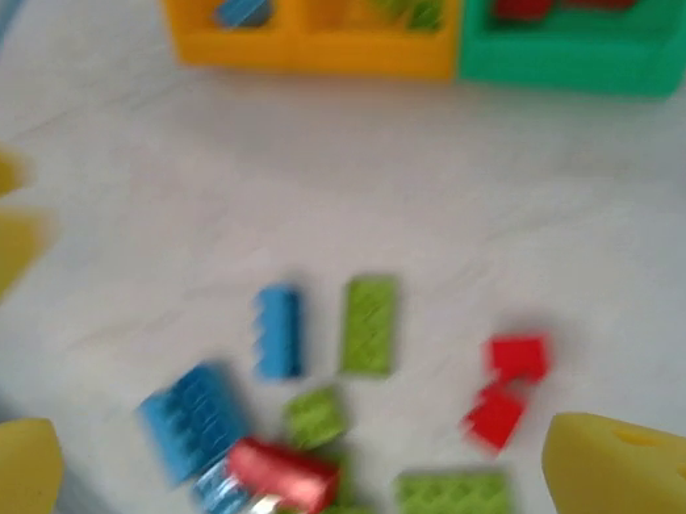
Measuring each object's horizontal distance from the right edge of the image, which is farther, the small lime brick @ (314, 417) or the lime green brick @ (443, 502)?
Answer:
The small lime brick
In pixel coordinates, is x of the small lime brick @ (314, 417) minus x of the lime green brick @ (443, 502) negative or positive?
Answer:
Negative
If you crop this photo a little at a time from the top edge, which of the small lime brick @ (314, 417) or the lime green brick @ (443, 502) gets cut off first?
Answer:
The small lime brick
